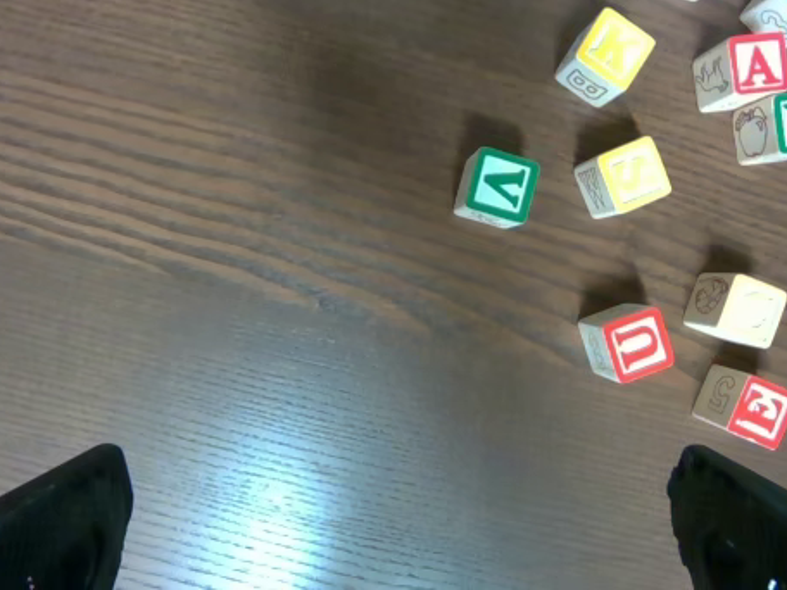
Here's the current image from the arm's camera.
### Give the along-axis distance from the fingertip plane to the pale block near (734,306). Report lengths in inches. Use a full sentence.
Measured along the approach axis, the fingertips are short of the pale block near (734,306) by 6.6 in.

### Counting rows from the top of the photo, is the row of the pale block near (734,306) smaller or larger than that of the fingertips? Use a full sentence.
The row number is smaller for the pale block near (734,306).

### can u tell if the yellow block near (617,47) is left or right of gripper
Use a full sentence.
Measured against the claw, the yellow block near (617,47) lies right.

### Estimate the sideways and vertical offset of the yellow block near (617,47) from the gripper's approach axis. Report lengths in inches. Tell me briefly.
You'd move 4.1 in to the right and 2.2 in up.

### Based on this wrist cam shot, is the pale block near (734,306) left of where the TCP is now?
nope

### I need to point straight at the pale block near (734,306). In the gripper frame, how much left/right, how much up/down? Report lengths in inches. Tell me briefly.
Shift 6.5 in to the right and 2.3 in down.

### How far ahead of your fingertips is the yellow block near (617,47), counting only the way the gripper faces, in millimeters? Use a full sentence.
The approach-axis offset between the TCP and the yellow block near (617,47) is 215 mm.

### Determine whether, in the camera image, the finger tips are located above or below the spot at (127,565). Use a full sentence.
In the camera image, the finger tips are above the spot at (127,565).

